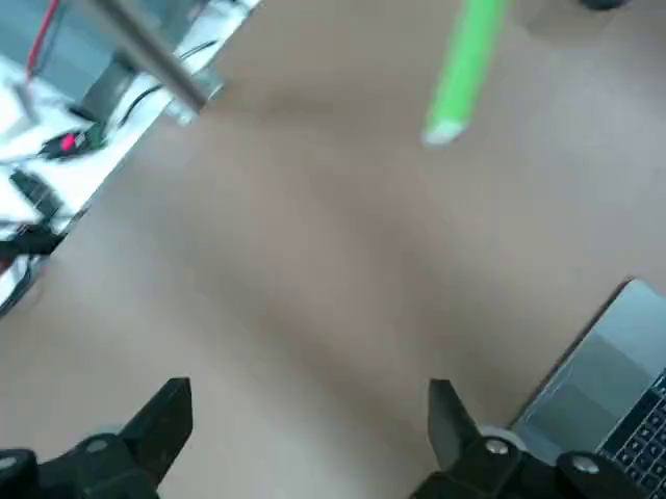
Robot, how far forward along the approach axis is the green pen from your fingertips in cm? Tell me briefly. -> It's 9 centimetres.
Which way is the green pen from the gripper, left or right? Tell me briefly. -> Right, judging by the image.
